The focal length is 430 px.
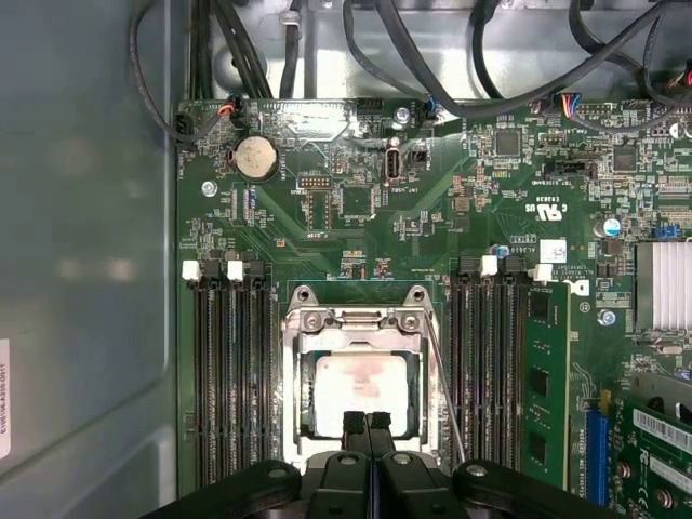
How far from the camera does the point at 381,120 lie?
0.210 metres

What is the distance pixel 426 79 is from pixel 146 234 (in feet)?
0.440

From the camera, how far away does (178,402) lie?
209 mm

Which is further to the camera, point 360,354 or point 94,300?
point 360,354

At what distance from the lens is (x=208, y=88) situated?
8.75 inches

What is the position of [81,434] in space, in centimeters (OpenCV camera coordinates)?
(-8.6, 5.6, 13.9)

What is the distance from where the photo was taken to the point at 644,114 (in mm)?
209

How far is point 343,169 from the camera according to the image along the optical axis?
0.688 feet

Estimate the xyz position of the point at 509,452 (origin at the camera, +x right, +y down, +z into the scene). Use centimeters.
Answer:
(8.1, 9.1, 20.7)

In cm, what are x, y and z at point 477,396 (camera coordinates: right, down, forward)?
(6.5, 6.4, 20.7)

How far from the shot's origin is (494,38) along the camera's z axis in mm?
221

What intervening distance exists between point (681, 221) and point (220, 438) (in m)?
0.250

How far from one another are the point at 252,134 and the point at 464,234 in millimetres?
115

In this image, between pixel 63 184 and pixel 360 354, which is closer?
pixel 63 184

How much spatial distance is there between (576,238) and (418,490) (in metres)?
0.163

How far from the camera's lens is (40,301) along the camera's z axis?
0.121 meters

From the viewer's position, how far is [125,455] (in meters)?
0.167

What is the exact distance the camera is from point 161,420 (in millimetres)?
198

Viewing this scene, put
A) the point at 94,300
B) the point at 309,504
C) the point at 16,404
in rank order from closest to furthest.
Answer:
the point at 309,504 → the point at 16,404 → the point at 94,300

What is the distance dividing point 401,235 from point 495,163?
0.058 meters

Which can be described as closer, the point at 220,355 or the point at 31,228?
the point at 31,228

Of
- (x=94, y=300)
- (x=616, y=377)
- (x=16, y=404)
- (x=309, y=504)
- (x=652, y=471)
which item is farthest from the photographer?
(x=616, y=377)

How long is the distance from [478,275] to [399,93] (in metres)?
0.101
